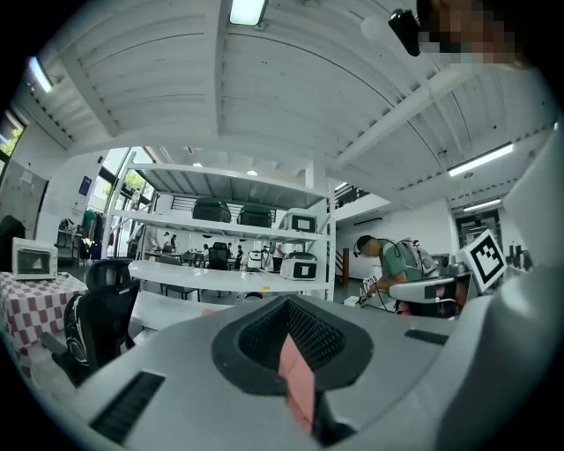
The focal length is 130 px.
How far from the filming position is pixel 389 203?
2945 millimetres

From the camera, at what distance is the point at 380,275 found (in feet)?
11.519

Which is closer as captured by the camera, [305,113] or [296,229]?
[296,229]

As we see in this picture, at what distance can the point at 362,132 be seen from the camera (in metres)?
1.433

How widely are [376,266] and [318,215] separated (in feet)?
11.606

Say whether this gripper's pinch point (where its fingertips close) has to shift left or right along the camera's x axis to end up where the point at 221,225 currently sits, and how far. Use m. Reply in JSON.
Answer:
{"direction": "left", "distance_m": 0.441}

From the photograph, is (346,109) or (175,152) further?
(175,152)

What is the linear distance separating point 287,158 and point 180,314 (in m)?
2.238

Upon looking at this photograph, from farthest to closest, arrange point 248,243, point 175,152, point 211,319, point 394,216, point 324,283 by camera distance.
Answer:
point 248,243, point 175,152, point 394,216, point 324,283, point 211,319

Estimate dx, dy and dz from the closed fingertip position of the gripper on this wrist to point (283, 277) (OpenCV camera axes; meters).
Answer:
(-0.011, 0.437, 1.102)

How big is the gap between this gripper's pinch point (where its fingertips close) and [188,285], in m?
0.966

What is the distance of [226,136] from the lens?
1530mm

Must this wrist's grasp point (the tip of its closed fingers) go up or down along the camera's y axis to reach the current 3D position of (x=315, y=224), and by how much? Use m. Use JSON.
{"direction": "up", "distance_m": 0.074}

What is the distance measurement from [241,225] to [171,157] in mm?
6018

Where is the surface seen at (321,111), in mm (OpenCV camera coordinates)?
(445, -1366, 1252)

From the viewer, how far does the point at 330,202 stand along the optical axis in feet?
4.033

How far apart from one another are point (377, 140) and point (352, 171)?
873mm

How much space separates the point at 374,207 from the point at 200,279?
4.105 meters

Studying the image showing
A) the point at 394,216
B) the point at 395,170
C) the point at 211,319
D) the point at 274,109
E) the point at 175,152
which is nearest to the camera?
the point at 211,319

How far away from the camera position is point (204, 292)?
7.789 feet

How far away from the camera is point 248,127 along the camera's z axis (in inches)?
60.04

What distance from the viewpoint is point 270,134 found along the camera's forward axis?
1651 mm

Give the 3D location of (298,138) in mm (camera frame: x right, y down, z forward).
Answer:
(212, -1271, 1711)

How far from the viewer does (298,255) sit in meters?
1.211

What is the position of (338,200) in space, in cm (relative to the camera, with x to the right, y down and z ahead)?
(209.6, -99.0, 478.2)

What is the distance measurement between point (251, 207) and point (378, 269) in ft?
14.455

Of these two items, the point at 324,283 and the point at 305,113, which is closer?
the point at 324,283
